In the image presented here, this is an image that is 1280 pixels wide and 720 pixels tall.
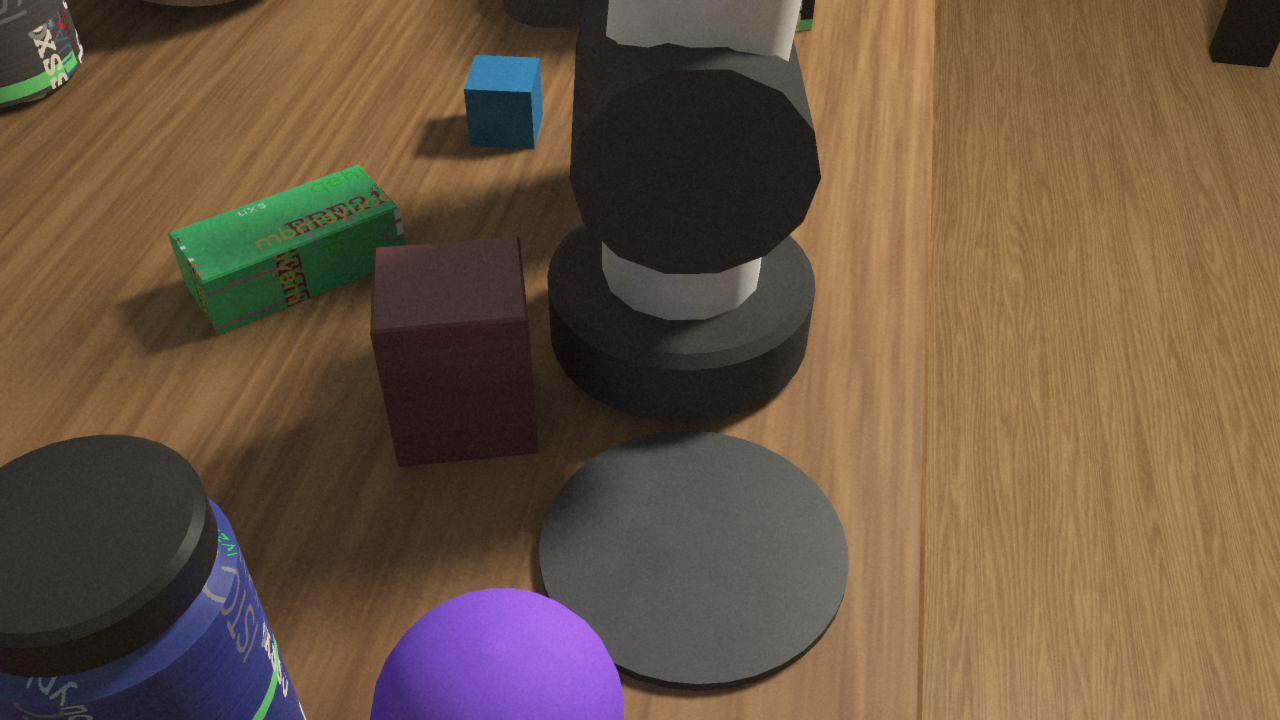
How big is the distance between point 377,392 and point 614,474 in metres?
0.100

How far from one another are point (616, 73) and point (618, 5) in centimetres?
2.3

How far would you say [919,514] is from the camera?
39.4cm

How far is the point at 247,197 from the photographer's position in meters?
0.521

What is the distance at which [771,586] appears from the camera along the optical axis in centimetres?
36.8

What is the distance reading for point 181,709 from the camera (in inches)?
9.85

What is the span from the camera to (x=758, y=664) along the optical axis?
0.348 meters

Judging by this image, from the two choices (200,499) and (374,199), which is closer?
(200,499)

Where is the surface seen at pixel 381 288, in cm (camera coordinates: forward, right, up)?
(37.5, -8.5, 2.3)

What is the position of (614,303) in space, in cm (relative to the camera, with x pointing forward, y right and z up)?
(41.9, -0.9, 2.1)

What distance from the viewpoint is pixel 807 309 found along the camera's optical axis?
42.2cm

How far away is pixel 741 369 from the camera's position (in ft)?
1.331

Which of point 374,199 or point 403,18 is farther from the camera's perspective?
point 403,18

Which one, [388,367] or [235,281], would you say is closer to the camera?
[388,367]

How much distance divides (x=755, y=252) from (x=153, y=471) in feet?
0.655

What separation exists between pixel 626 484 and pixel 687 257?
0.082 m

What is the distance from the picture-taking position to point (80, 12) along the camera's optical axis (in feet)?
2.110
